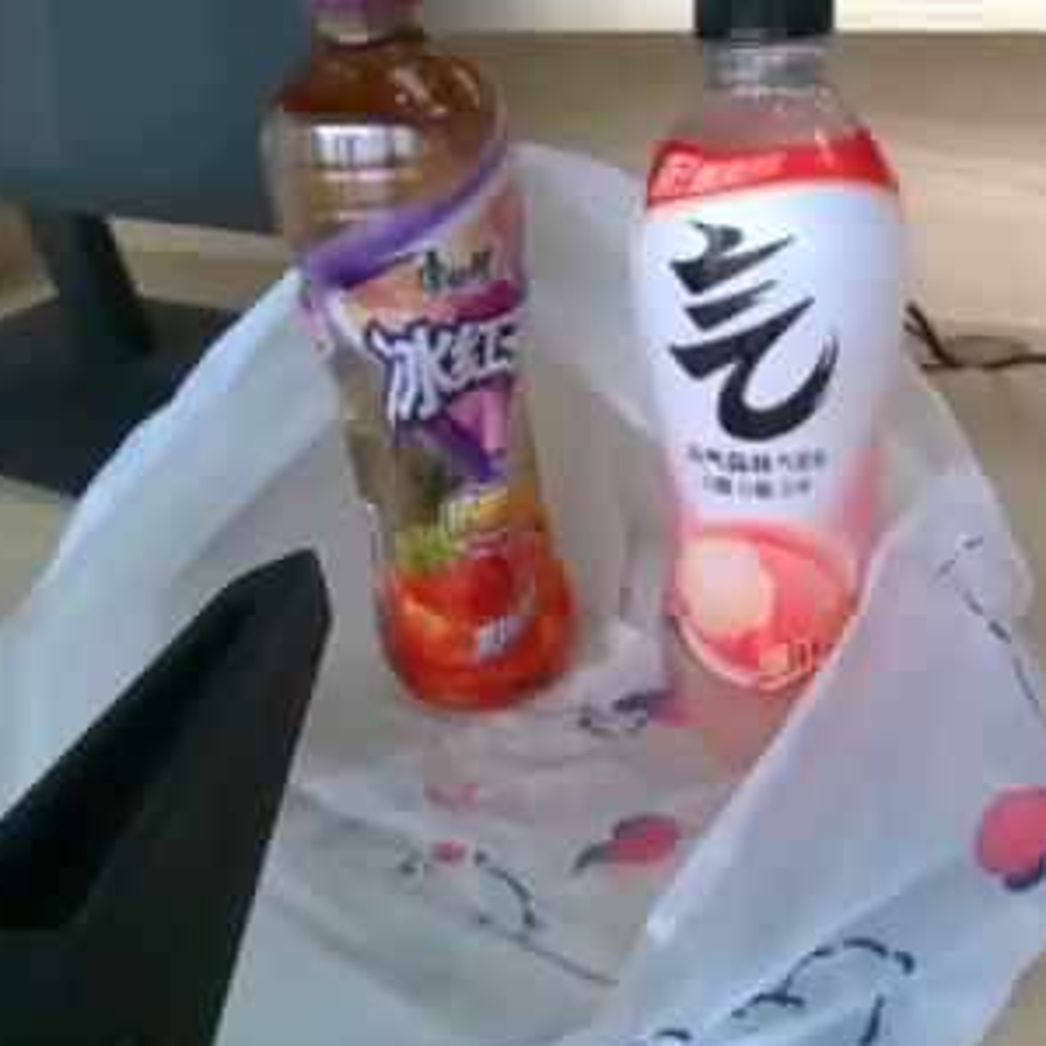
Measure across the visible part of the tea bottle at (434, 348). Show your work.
Physical size ≈ 5.1 cm
Endpoints: (334, 373), (520, 327)
Size in pixels = √((520 - 334)² + (373 - 327)²) = 192 px
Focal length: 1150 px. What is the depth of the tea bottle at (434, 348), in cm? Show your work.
Depth = focal length · physical size / size in pixels = 1150 · 5.1 / 192 = 30.5 cm
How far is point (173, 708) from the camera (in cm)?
9.5
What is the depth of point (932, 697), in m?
0.28
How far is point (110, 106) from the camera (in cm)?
47.3
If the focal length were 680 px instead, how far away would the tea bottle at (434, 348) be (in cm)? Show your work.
Depth = focal length · physical size / size in pixels = 680 · 5.1 / 192 = 18.1 cm
